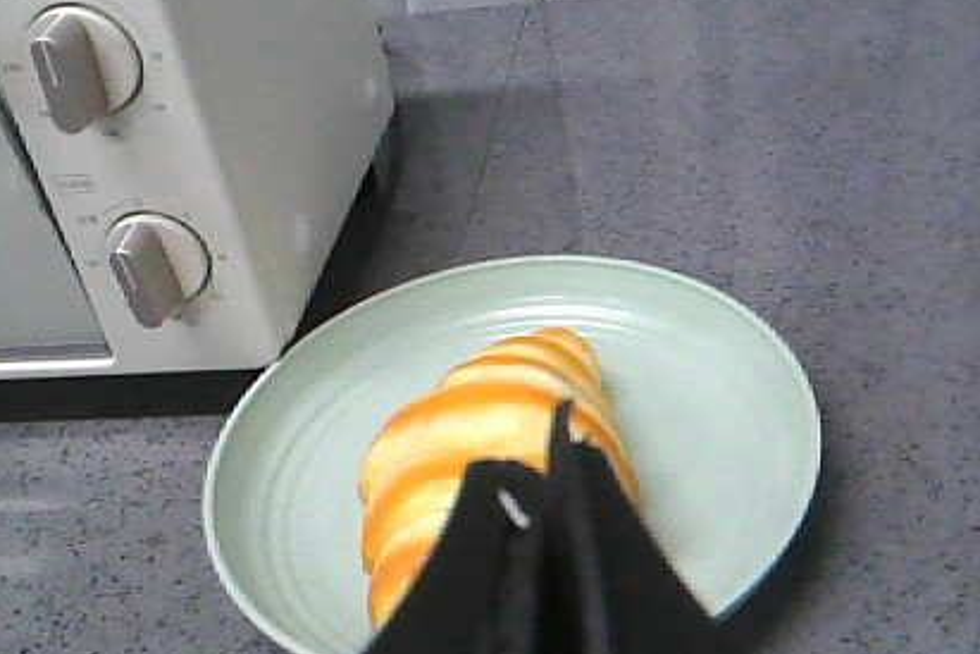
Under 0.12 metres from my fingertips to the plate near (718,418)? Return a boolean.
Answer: false
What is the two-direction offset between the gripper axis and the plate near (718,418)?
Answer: 0.063 metres to the right, then 0.130 metres down
